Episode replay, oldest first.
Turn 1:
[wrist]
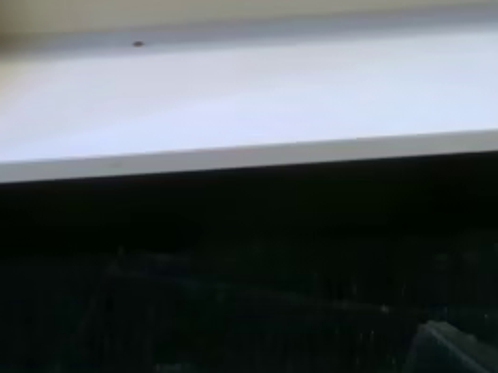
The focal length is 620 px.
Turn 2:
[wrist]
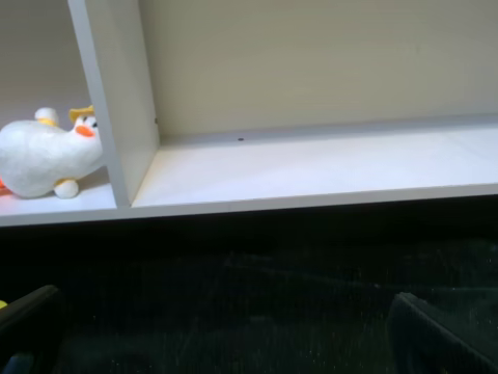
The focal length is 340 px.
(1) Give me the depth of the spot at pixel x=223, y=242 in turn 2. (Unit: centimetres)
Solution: about 40.6 centimetres
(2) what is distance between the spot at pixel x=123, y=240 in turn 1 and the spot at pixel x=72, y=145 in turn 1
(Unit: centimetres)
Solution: about 10.0 centimetres
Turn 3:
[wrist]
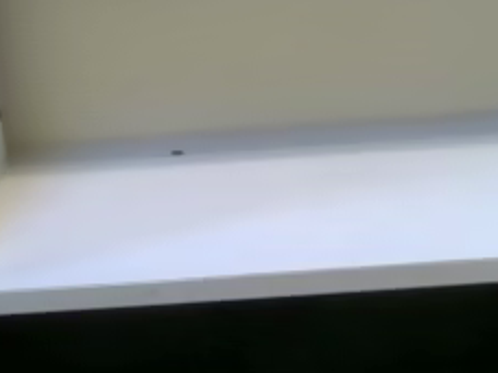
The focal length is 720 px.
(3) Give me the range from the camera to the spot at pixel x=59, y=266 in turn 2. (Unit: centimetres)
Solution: about 37.9 centimetres
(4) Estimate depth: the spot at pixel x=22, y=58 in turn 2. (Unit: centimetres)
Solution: about 40.7 centimetres
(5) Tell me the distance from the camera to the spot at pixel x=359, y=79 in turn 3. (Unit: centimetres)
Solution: about 49.5 centimetres
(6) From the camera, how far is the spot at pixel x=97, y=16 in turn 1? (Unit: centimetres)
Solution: about 45.7 centimetres
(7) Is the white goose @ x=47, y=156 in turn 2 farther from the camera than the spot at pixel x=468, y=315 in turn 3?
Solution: no
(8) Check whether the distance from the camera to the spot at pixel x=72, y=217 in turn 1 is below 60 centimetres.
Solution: yes
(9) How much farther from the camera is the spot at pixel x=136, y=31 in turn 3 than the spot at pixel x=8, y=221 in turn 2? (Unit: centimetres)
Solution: 15.7 centimetres
